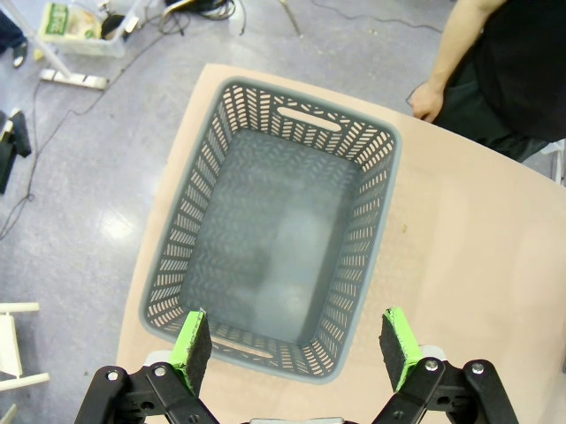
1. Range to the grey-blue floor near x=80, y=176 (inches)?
Roughly 51.4in
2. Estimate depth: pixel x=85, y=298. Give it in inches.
Roughly 48.5in
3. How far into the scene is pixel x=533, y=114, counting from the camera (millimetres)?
Roughly 494mm
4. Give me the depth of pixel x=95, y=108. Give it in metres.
Roughly 1.354m
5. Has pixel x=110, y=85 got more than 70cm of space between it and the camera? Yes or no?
Yes
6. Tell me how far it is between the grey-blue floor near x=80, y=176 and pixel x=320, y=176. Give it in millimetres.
Roughly 1327mm
